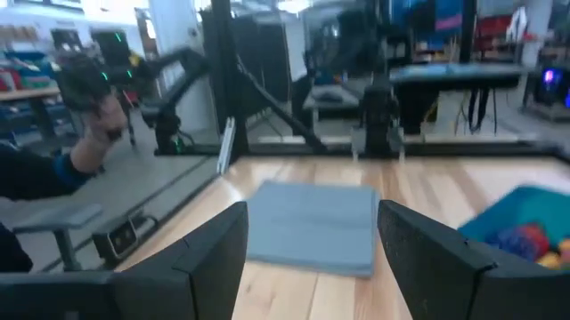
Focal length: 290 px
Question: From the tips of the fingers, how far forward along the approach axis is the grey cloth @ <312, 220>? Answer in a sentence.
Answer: The approach depth from the fingertips to the grey cloth @ <312, 220> is about 301 millimeters.

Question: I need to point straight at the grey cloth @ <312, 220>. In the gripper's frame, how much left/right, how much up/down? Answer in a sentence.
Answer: To center the grey cloth @ <312, 220> on the tool axis, the gripper moves 31 millimeters to the right and 195 millimeters down.

